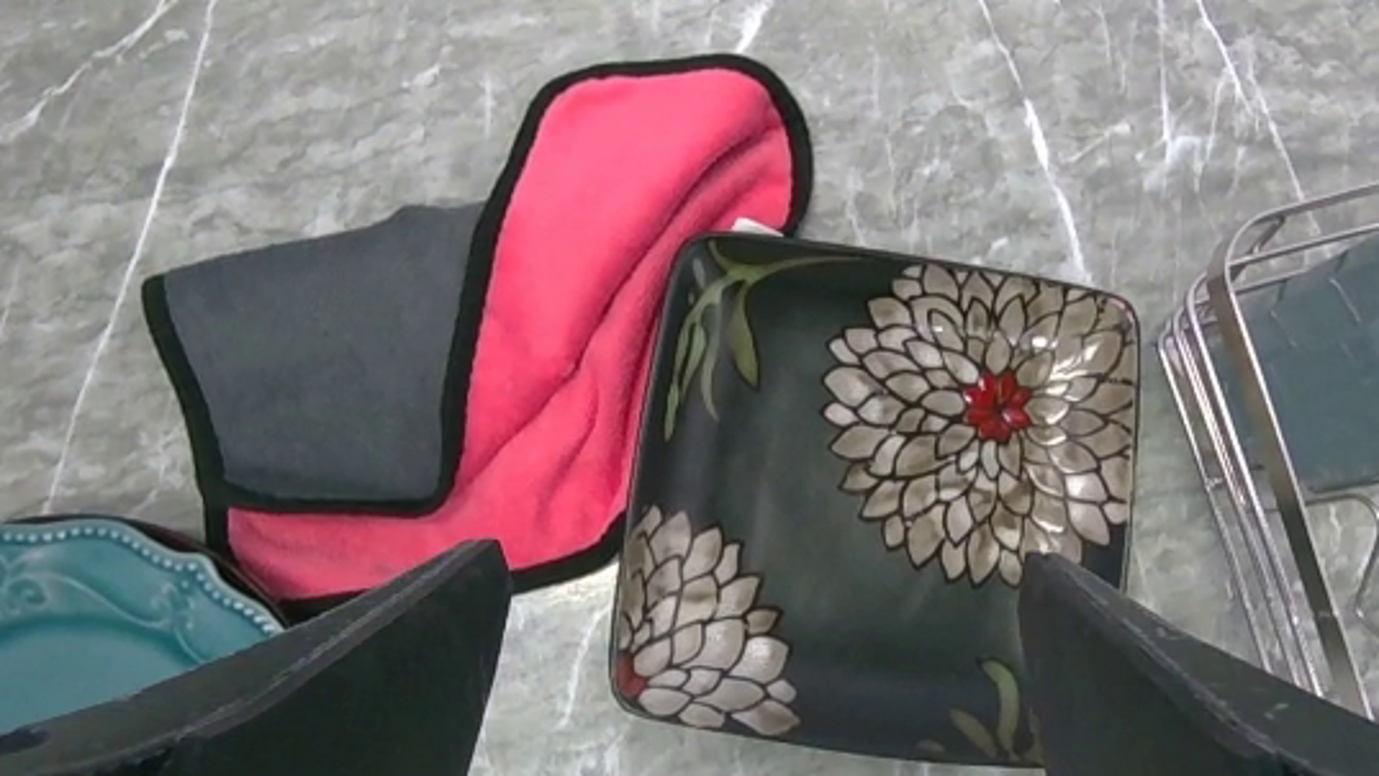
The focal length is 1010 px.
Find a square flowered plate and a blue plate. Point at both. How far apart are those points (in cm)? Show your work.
Square flowered plate: at (882, 425), depth ≈ 41.1 cm
Blue plate: at (98, 612), depth ≈ 36.4 cm
Gap across the image ≈ 29.8 cm
Depth gap = 41.1 - 36.4 = 4.7 cm
Total distance = √(gap across the image² + depth gap²) = √(29.8² + 4.7²) = 30.2 cm
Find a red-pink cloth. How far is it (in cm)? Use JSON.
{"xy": [645, 155], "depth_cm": 39.9}
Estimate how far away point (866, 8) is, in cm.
44.8
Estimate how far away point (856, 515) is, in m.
0.405
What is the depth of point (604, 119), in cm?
40.9
